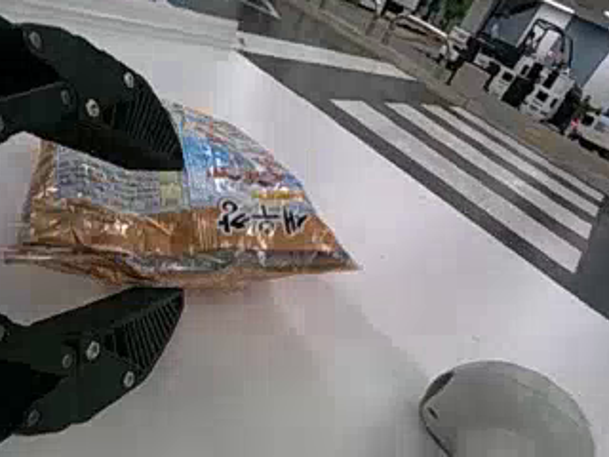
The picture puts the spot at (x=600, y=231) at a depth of 11.9 ft.
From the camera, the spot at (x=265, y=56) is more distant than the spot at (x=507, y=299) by 11.0 ft.
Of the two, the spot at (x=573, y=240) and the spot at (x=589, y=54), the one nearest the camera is the spot at (x=573, y=240).
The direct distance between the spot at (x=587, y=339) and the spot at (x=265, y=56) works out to 12.4 ft.
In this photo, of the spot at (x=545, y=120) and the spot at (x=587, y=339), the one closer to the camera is the spot at (x=587, y=339).
